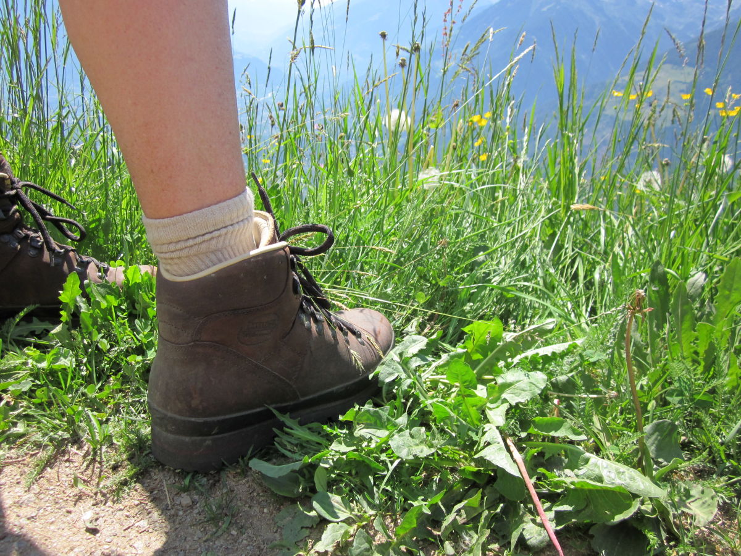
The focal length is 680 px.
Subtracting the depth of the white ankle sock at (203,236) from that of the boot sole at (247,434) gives 0.080 m.
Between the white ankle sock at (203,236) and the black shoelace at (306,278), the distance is 0.161 m.
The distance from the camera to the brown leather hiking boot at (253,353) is 0.587 m.
